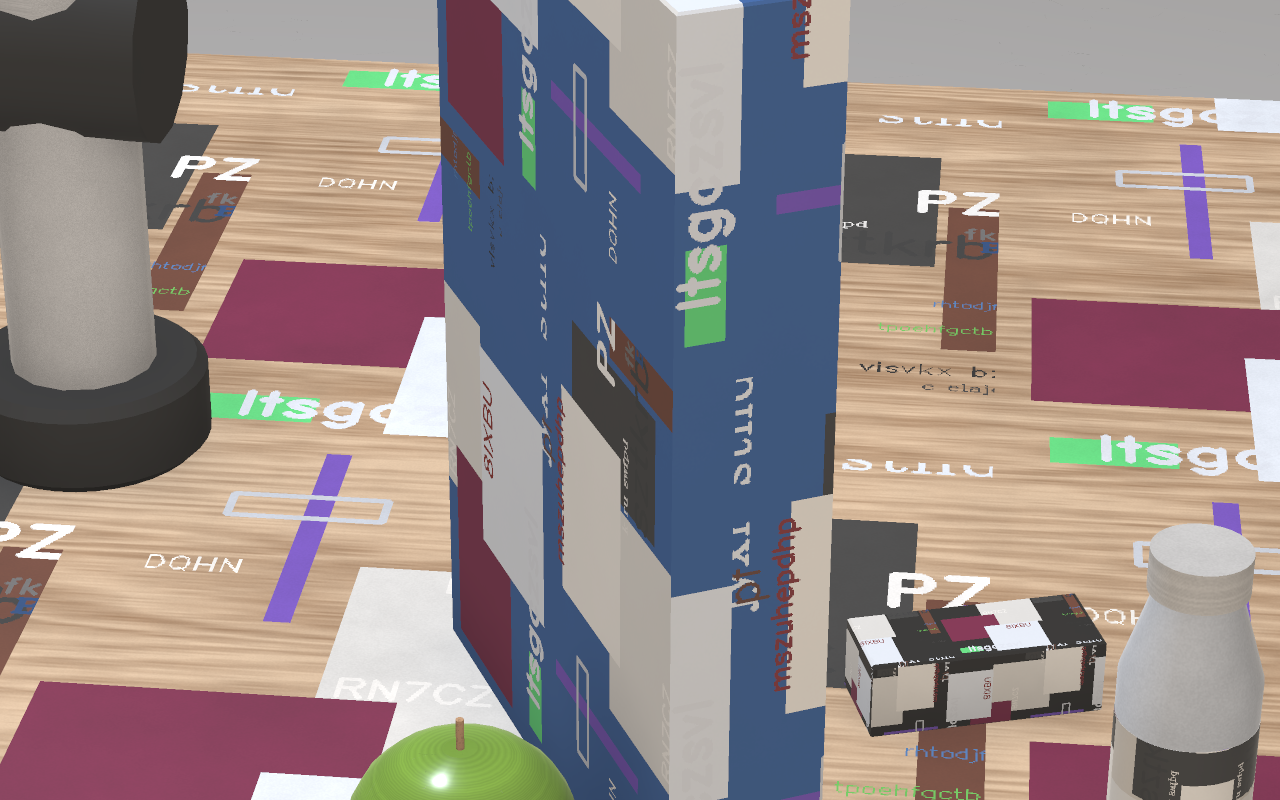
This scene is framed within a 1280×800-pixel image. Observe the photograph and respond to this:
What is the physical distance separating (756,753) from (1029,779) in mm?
148

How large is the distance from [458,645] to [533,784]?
0.603ft

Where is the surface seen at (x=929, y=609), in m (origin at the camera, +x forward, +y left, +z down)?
(1.148, -0.098, 0.071)

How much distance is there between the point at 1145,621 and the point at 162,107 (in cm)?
44.6

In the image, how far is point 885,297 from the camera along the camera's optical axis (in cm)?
142.2

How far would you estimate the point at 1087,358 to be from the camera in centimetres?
137.3

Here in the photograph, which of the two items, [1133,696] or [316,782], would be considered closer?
[1133,696]

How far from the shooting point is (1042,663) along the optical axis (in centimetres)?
112.8

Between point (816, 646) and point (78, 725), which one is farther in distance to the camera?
point (78, 725)

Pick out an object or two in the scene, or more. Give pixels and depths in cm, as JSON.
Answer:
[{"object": "box", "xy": [974, 664], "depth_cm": 112.3}]

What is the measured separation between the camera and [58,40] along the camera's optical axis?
1197mm

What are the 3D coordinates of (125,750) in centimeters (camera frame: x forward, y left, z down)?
(112.0, 17.0, 11.6)

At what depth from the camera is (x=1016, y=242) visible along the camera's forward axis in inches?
57.89

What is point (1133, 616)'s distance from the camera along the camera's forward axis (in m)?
1.197

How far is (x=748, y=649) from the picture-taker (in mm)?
976

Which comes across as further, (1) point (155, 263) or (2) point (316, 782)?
(1) point (155, 263)

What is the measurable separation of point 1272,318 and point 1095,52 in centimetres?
263.8

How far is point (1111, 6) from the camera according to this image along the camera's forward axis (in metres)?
4.135
